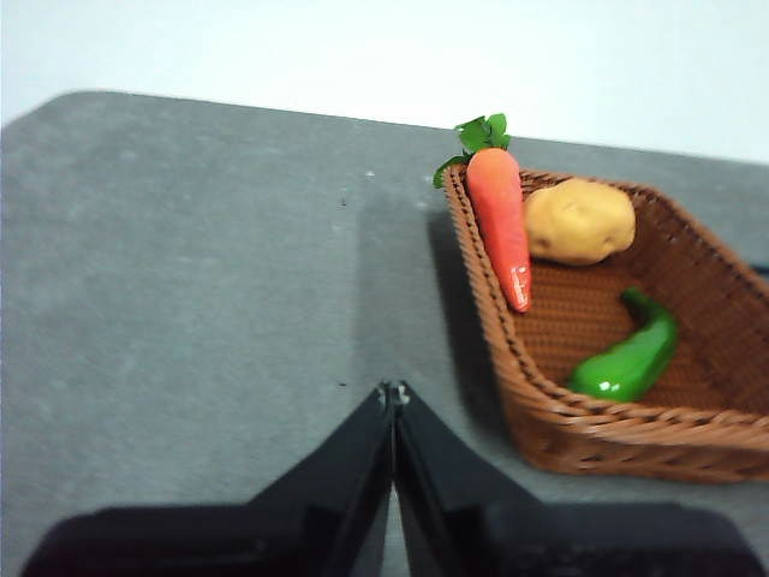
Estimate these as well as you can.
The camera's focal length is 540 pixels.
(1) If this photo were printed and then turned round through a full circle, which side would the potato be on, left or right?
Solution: Right
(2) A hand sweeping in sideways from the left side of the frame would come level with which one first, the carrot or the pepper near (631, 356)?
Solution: The carrot
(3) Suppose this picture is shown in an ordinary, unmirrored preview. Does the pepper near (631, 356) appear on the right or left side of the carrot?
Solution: Right
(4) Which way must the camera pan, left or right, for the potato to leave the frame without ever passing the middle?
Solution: Left
